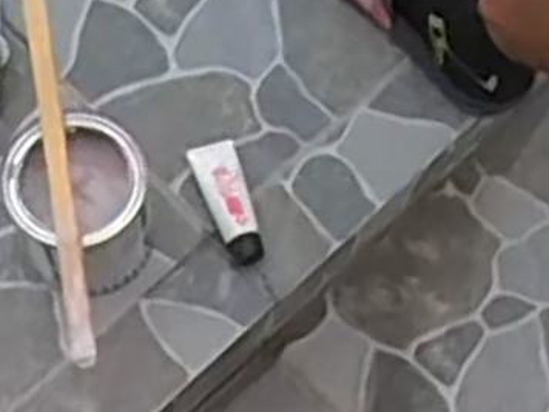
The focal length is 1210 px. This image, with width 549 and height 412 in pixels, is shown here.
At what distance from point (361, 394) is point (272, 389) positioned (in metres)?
0.080

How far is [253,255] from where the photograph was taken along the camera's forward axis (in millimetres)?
937

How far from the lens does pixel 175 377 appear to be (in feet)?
2.997

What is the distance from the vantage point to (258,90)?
0.993 meters

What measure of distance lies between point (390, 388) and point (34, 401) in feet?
1.120

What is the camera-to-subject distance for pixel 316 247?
0.965 meters

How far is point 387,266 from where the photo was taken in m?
1.117

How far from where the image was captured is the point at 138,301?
940 millimetres

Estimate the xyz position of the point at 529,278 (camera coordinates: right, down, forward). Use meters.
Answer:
(0.233, 0.066, 1.121)

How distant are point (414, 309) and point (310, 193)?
19.7 cm

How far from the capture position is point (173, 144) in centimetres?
96.7

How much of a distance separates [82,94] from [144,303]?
0.591 feet

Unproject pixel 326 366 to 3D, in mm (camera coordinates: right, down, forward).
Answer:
(46, 142, 1080)

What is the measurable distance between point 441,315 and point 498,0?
1.175 ft

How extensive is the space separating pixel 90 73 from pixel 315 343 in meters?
0.310

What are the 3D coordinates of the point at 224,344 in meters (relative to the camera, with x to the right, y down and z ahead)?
(-0.039, 0.106, 0.928)

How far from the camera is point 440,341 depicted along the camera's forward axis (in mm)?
1101

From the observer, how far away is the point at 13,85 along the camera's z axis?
97.4cm
